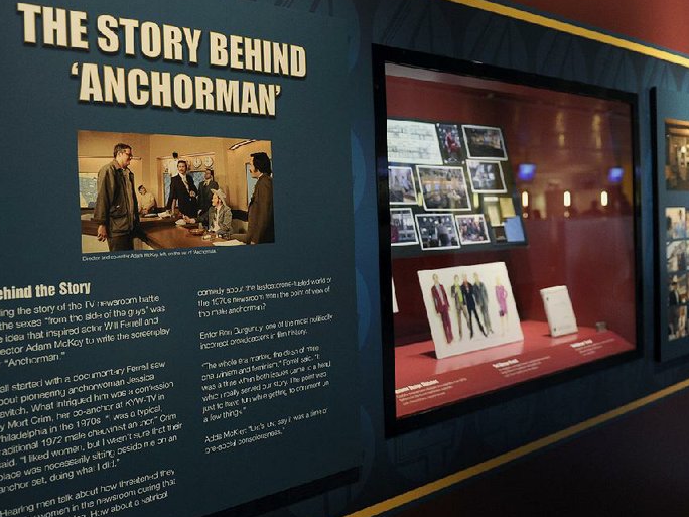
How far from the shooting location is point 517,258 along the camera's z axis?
9.61 feet

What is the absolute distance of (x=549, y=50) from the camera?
2.74 metres

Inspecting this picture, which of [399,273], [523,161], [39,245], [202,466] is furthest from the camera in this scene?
[523,161]

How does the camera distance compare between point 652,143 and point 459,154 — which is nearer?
point 459,154

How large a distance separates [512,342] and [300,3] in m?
1.62

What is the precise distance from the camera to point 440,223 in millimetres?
2641

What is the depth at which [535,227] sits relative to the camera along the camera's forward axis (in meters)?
2.98

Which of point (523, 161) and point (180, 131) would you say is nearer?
point (180, 131)

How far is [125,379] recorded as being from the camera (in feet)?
5.13

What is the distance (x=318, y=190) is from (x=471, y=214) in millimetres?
1020

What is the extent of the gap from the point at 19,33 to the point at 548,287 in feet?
7.69

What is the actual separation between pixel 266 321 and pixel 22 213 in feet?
2.13

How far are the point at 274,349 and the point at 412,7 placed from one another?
3.82ft

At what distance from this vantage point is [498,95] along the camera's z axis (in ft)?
8.73

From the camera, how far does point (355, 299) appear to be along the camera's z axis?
201cm

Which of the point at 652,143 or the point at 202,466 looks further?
the point at 652,143

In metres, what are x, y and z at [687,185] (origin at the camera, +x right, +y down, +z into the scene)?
(1.70, -0.36, 3.49)

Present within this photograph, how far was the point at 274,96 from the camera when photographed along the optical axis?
1809 mm

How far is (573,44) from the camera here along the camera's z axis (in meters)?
2.85

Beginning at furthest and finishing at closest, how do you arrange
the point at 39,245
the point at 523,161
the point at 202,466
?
the point at 523,161
the point at 202,466
the point at 39,245

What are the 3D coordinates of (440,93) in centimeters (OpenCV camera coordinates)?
(34, -59, 250)

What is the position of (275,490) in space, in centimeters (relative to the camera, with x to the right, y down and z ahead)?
(-18, 61, 185)

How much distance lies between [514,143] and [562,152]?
0.85ft
